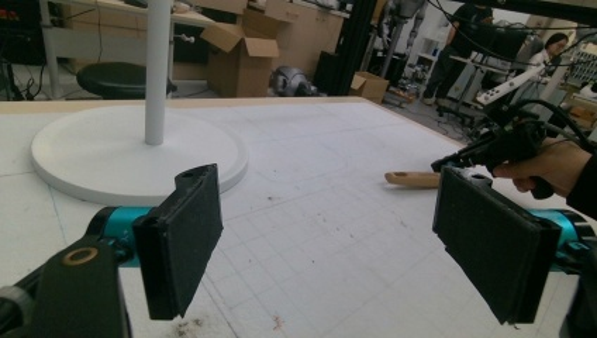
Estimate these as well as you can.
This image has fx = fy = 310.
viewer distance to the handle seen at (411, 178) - 15.8 in
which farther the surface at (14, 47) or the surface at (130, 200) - the surface at (14, 47)
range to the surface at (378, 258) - 10.8 in
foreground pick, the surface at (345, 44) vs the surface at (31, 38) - the surface at (345, 44)
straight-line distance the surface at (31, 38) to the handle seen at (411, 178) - 105.3 in
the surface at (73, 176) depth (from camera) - 10.2 in
